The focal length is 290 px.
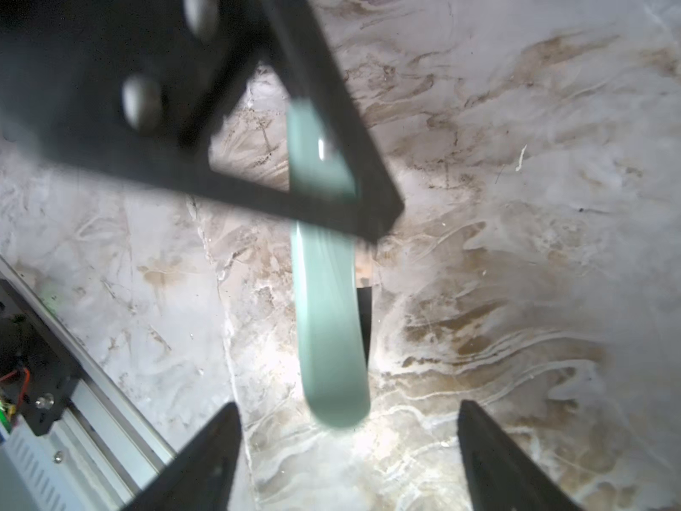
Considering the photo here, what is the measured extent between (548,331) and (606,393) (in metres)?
0.04

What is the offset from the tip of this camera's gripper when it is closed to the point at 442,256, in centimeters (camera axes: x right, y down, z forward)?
(6.6, -4.9, 9.9)

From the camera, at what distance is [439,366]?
18.4 centimetres

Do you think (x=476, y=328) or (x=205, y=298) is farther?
(x=205, y=298)

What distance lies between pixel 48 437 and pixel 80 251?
0.573 ft

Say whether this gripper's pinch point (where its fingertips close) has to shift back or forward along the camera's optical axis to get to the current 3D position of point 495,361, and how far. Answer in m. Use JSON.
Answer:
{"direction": "forward", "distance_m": 0.078}

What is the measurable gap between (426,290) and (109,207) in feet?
1.14

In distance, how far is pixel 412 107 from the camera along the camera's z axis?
22.1 centimetres

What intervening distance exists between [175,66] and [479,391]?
201mm

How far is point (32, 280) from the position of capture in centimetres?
35.1

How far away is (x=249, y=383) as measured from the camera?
0.751ft

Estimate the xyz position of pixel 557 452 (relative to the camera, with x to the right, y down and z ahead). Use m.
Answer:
(0.121, 0.102, 0.156)

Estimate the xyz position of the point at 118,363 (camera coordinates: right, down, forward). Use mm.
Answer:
(-211, 95, 281)

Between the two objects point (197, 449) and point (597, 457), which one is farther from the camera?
point (597, 457)

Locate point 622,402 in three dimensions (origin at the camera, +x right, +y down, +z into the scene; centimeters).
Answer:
(15.2, 7.4, 15.0)

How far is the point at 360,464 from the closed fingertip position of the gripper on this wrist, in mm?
124

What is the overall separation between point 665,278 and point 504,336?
88mm

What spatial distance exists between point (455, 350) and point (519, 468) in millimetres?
122

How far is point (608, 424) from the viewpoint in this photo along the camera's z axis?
150 mm

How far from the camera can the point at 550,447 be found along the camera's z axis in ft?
0.52

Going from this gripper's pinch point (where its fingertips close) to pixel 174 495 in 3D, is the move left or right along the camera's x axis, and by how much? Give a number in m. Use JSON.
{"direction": "left", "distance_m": 0.040}

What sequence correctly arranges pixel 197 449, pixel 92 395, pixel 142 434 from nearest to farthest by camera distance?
pixel 197 449, pixel 142 434, pixel 92 395

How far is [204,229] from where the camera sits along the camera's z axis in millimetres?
272

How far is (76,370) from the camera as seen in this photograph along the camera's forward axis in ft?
0.95

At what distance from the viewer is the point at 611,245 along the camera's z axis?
0.16m

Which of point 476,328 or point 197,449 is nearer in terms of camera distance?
point 197,449

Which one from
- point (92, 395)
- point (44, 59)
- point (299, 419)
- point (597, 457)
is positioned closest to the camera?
point (44, 59)
